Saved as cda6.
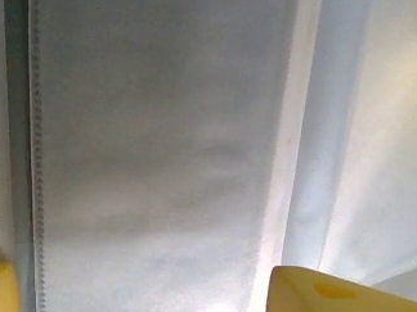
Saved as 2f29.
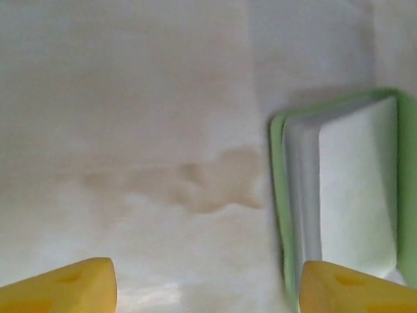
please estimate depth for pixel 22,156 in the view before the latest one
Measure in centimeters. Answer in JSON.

{"estimate_cm": 8.5}

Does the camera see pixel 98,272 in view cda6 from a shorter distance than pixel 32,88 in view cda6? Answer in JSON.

{"estimate": false}

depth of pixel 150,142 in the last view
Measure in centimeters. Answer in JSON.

{"estimate_cm": 13.6}

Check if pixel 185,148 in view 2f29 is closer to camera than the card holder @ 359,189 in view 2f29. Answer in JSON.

{"estimate": true}

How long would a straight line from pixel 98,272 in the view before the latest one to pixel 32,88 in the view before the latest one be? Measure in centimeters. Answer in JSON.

{"estimate_cm": 4.1}

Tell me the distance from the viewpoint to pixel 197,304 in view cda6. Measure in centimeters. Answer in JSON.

{"estimate_cm": 12.1}

